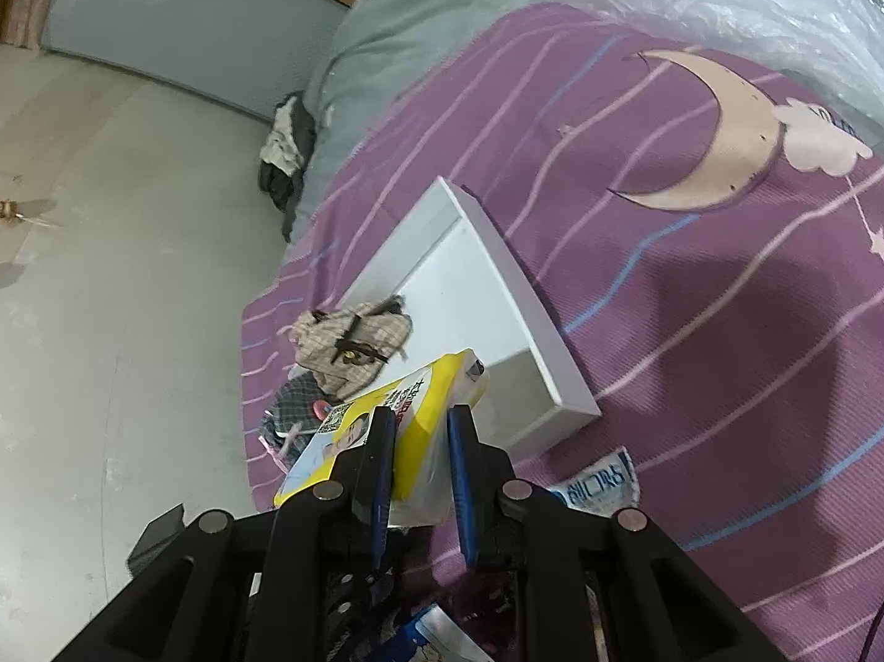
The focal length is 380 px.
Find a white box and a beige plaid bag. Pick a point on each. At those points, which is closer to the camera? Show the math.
White box: pixel (464, 290), depth ≈ 26.6 cm
Beige plaid bag: pixel (347, 345), depth ≈ 29.3 cm
Comparison: 26.6 < 29.3
Closer to the camera: white box
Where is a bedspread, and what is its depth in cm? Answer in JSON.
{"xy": [712, 253], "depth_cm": 12.2}
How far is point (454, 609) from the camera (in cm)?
15.7
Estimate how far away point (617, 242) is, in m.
0.168
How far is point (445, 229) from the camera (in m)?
0.293
